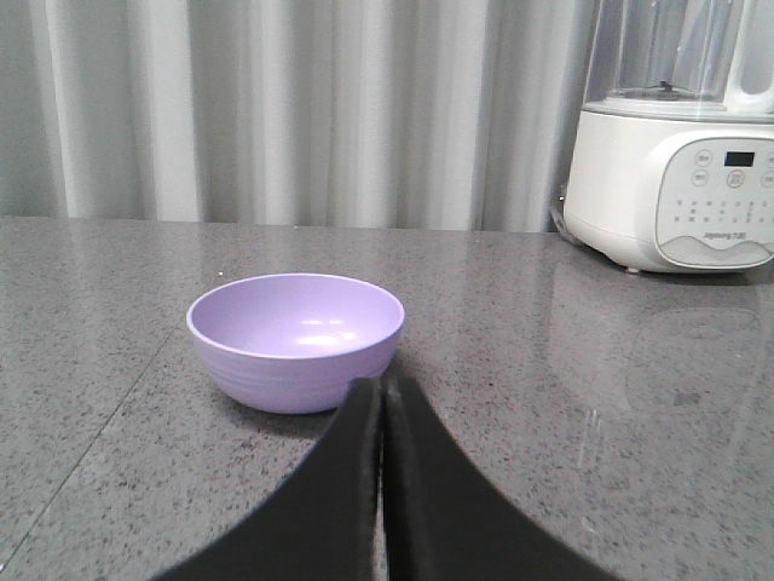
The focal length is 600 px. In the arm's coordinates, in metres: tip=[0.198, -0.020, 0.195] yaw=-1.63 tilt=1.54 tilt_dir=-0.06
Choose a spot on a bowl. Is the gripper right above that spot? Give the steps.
Bowl: pixel (283, 341)
Going straight down, the gripper lands: below the image
Offset right in the image ≈ -0.061 m
Offset up in the image ≈ 0.272 m
Image right, in the arm's axes = (cos(yaw), sin(yaw)) = (cos(-1.63), sin(-1.63)) = (-0.059, -0.998)
Image up, in the arm's axes = (-sin(yaw), cos(yaw)) = (0.998, -0.059)
Move = offset right * image right + offset up * image up = -0.061 * (-0.059, -0.998) + 0.272 * (0.998, -0.059) = (0.275, 0.045) m
Goal = tip + move = (0.198, -0.020) + (0.275, 0.045) = (0.473, 0.025) m
Length of the move = sqrt(0.275^2 + 0.045^2) = 0.279 m
Lined up (within 0.02 m)? 0.279 >= 0.02, so no
